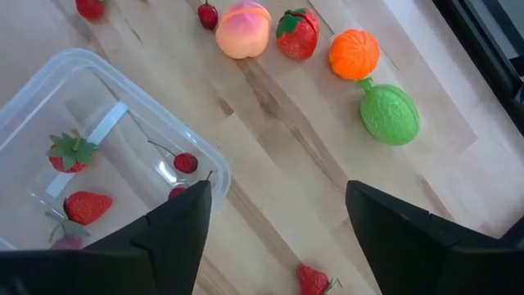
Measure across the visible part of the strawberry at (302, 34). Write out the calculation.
True size ≈ 4.1 cm
Edges: (276, 34), (318, 34)
Size in the image = 318 - 276 = 42 px
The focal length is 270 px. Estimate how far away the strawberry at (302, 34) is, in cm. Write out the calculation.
Distance = focal length · true size / size in the image = 270 · 4.1 / 42 = 26.4 cm
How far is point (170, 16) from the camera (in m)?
0.279
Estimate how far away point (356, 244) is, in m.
0.306
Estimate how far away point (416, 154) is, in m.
0.317
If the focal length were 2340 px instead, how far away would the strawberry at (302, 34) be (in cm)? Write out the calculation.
Distance = focal length · true size / size in the image = 2340 · 4.1 / 42 = 228.4 cm
